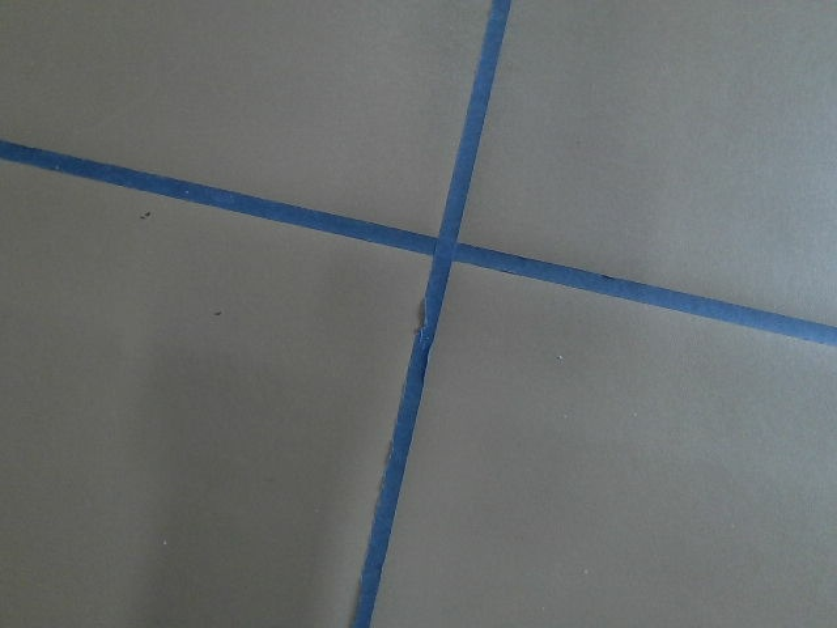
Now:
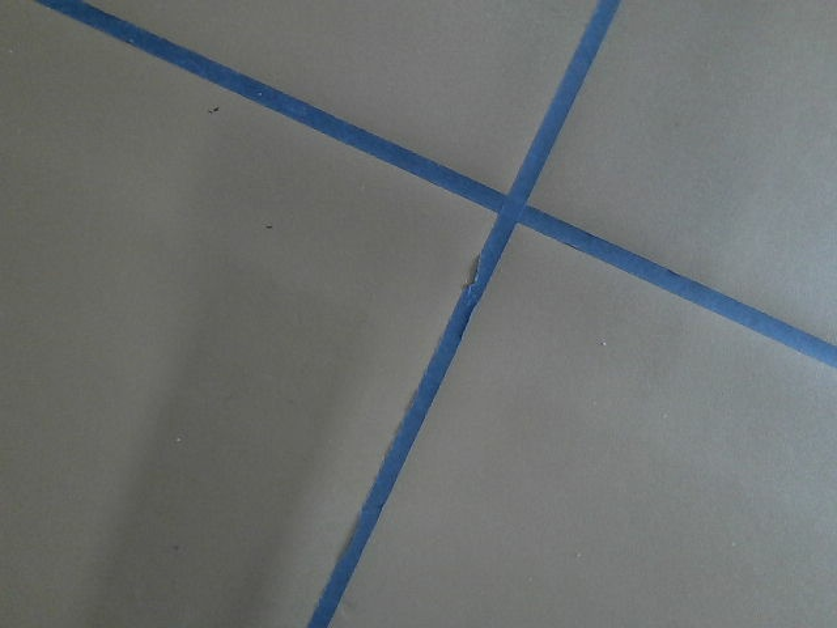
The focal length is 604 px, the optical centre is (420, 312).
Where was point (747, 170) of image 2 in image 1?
[652, 170]
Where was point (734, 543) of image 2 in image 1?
[733, 525]
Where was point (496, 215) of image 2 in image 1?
[431, 258]
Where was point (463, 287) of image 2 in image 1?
[415, 331]
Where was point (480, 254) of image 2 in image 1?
[424, 297]
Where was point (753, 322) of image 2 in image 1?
[694, 307]
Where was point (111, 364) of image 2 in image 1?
[85, 480]
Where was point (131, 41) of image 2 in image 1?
[56, 168]
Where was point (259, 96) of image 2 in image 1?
[187, 194]
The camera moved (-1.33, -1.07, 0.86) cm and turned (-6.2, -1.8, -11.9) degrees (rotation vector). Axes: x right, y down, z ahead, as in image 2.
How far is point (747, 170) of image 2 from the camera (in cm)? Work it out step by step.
Match in image 1: (652, 170)
Lens distortion: small
Corrected for the turn = (652, 170) rotated by (6.2, 1.8, 11.9) degrees = (713, 153)
Shift in x = 713 − 747 = -34 px
Pixels from centre = 713 − 420 = 293 px
Depth = (focal length × move right − pixels from centre × move ahead) / shift = (604 × (-1.33) − 293 × 0.86) / (-34) = (-803.32 − 251.98) / (-34) = -1055.3 / (-34) = 31.0 cm
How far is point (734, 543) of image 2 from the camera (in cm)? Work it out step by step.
Match in image 1: (733, 525)
Lens distortion: small
Corrected for the turn = (733, 525) rotated by (6.2, 1.8, 11.9) degrees = (702, 517)
Shift in x = 702 − 734 = -32 px
Pixels from centre = 702 − 420 = 282 px
Depth = (focal length × move right − pixels from centre × move ahead) / shift = (604 × (-1.33) − 282 × 0.86) / (-32) = (-803.32 − 242.52) / (-32) = -1045.84 / (-32) = 32.7 cm
